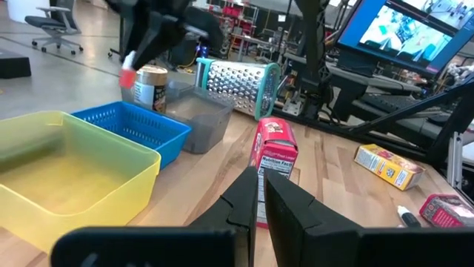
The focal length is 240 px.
Query: Measure how far the grey tray at <200, 118> is from the gripper's fingertips.
Result: 32.6 cm
Query: Please estimate how far the red box at <274, 160> lies ahead of the gripper tips along its pointing axis.
Result: 15.6 cm
Query: remaining end effector advance to the brown jar at <151, 87>?
Result: 35.2 cm
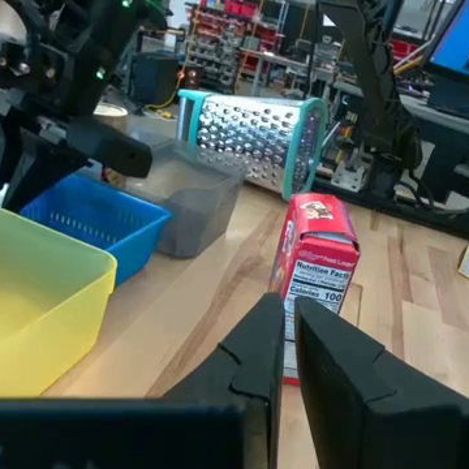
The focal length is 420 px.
Query: Measure how far the red carton at <317, 266> is from the gripper's fingertips.
Result: 16.9 cm
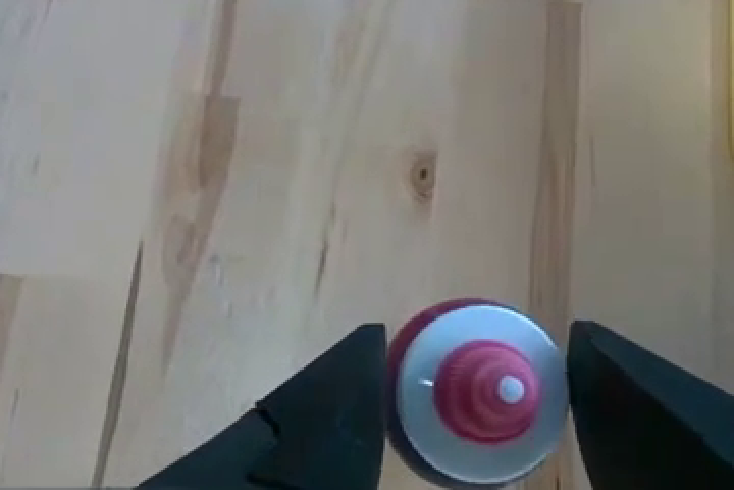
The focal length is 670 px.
Query: Measure how far the red dropper bottle is from the gripper's fingertips.
Result: 1.1 cm
